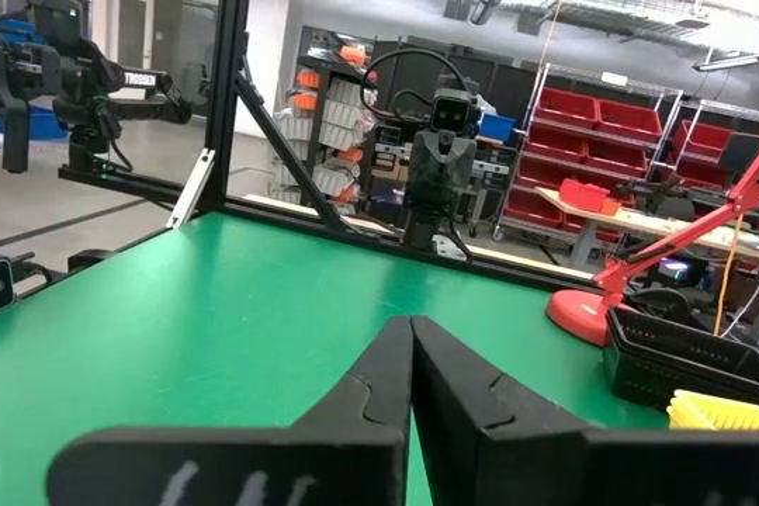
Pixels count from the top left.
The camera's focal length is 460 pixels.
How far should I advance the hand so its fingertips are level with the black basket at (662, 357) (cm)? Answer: 26.9 centimetres
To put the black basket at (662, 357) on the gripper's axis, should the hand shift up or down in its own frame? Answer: down
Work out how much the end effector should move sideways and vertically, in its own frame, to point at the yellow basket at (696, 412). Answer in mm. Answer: 227 millimetres right and 162 millimetres down
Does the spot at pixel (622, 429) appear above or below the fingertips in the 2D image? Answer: below
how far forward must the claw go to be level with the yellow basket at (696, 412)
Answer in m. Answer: 0.165 metres
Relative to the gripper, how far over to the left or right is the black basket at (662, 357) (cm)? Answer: 27.3 centimetres right
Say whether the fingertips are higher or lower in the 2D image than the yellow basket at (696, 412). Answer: higher
